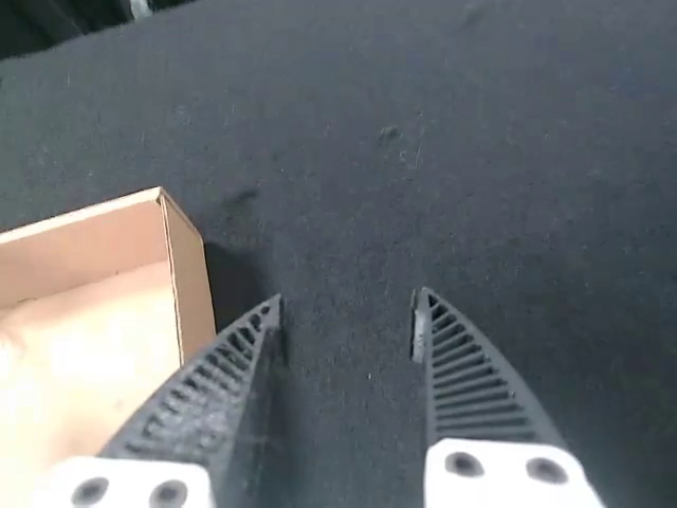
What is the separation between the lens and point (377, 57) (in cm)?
30.2

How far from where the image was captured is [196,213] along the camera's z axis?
270 millimetres

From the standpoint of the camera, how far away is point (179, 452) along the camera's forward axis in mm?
82

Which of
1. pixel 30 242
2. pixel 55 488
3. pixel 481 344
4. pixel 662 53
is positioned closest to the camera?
pixel 55 488

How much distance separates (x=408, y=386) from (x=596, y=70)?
0.20 m

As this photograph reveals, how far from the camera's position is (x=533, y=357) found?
206mm

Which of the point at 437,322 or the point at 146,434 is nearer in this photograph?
the point at 146,434

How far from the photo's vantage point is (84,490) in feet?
0.24

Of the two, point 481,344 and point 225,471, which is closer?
point 225,471

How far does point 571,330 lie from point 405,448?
87 millimetres

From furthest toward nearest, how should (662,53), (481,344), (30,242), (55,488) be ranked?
(662,53)
(30,242)
(481,344)
(55,488)

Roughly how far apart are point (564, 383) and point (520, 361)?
18 mm

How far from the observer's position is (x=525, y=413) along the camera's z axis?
8.9cm

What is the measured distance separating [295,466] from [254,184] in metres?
0.15

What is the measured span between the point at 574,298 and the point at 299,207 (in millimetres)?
141

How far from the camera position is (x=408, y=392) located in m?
0.21

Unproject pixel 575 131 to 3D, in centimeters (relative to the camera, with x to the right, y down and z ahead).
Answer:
(12.7, -6.1, 25.3)

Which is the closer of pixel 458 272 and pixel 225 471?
pixel 225 471

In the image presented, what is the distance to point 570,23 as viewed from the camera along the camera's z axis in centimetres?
28.8

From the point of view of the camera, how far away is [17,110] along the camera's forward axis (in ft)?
1.11

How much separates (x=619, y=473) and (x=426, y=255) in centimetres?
11.6

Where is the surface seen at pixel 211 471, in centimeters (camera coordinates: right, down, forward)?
(-2.0, 3.6, 7.8)

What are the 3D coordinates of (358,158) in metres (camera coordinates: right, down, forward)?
(0.014, -0.050, 0.269)
